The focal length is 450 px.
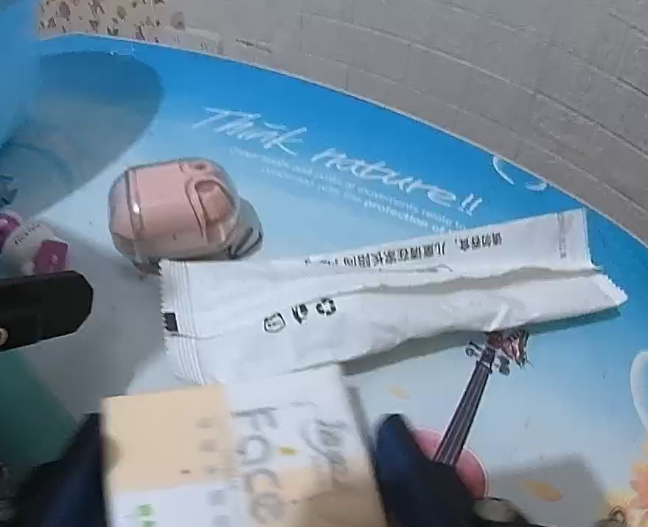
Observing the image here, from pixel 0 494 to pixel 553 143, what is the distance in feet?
2.302

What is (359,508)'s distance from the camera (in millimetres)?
91

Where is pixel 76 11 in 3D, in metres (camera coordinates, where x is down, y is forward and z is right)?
(-0.740, 0.990, -0.658)

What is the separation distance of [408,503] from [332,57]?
749 millimetres

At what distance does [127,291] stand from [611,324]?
201 mm

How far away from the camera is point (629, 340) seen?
0.543 feet

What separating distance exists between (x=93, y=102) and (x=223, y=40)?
0.673m

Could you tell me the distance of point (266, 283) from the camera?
5.60 inches

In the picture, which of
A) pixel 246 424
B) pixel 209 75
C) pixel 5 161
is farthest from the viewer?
pixel 209 75

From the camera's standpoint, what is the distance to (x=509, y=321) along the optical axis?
148mm

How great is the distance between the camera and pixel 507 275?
0.545 ft

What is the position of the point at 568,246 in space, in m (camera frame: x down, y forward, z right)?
(-0.009, 0.181, 0.111)

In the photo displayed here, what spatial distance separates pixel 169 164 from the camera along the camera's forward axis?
158mm

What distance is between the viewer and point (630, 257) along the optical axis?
205 mm

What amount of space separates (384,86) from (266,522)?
71.4 cm

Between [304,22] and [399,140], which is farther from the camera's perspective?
[304,22]

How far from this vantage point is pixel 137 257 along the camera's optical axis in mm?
148

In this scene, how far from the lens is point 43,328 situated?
10.1cm

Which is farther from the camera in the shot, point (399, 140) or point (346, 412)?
point (399, 140)

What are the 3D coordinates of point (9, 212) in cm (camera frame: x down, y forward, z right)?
(-2.2, 14.4, -12.1)

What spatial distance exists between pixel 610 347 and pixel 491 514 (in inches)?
4.96

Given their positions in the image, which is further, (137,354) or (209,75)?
(209,75)

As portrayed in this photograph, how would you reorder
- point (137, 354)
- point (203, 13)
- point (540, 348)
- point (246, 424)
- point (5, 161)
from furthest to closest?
point (203, 13) → point (5, 161) → point (540, 348) → point (137, 354) → point (246, 424)
